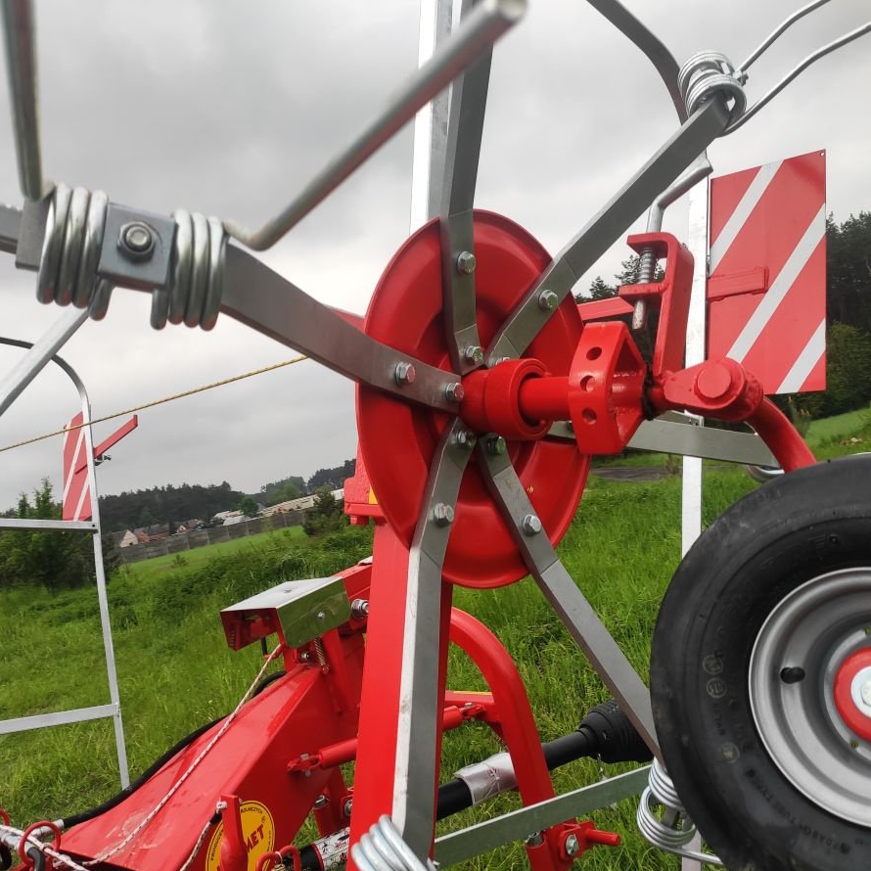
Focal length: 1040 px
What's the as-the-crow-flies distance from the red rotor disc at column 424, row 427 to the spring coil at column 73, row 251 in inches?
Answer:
Around 16.9 in.
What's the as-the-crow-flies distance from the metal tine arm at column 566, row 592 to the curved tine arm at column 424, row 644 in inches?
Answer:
Around 7.8 in.
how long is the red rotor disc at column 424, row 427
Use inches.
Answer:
It's about 14.9 in long.
